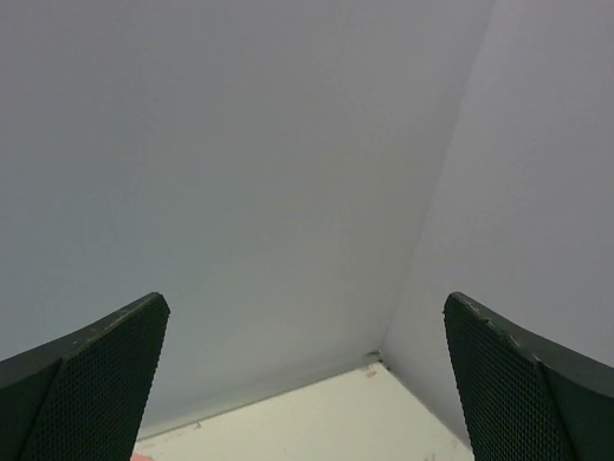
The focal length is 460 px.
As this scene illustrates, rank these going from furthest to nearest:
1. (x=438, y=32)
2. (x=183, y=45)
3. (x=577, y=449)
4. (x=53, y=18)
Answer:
1. (x=438, y=32)
2. (x=183, y=45)
3. (x=53, y=18)
4. (x=577, y=449)

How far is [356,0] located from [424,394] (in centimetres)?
80.6

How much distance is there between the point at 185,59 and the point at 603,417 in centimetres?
58.7

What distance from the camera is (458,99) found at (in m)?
0.878

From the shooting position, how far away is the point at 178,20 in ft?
1.786

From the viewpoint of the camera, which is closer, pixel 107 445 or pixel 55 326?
pixel 107 445

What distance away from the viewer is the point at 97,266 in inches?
24.67

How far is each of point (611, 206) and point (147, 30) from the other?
0.699 meters

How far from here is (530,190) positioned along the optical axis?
802 millimetres

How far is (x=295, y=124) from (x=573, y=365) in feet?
2.136

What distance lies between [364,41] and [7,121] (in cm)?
48.2

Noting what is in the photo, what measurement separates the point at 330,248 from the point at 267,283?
13.7cm

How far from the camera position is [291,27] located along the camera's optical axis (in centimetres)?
62.6

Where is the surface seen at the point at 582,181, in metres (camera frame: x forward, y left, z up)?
(0.730, -0.448, 0.080)

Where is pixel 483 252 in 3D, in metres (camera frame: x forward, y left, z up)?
(0.886, -0.345, -0.043)

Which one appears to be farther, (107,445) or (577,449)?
(107,445)

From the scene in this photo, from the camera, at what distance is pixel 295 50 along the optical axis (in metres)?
0.644

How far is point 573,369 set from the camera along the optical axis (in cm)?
7.7

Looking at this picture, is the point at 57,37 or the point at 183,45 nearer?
the point at 57,37

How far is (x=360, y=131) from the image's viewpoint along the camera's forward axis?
30.58 inches

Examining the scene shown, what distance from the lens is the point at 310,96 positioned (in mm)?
693

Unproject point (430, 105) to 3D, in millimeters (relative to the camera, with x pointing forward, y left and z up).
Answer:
(841, -225, 227)

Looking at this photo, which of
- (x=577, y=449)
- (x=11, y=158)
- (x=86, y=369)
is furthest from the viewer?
(x=11, y=158)
